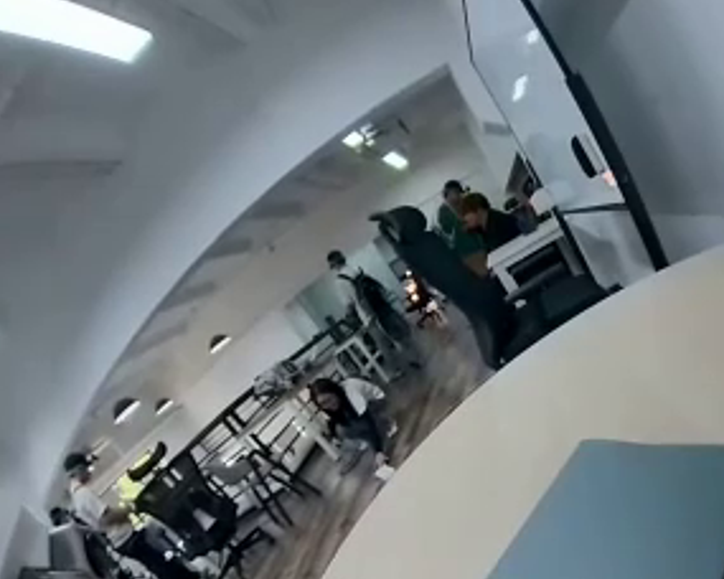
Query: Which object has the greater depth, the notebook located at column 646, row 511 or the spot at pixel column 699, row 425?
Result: Looks like the spot at pixel column 699, row 425.
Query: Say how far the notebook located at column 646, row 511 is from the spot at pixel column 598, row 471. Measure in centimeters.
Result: About 6.6 cm, straight-line.
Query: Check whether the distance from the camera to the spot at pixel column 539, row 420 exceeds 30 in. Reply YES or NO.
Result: NO
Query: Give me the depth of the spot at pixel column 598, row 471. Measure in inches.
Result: Depth: 8.9 in.
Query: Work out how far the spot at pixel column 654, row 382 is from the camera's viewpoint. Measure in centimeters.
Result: The spot at pixel column 654, row 382 sits about 28.1 cm away.
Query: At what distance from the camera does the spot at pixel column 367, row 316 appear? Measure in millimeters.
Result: About 5063 mm from the camera.
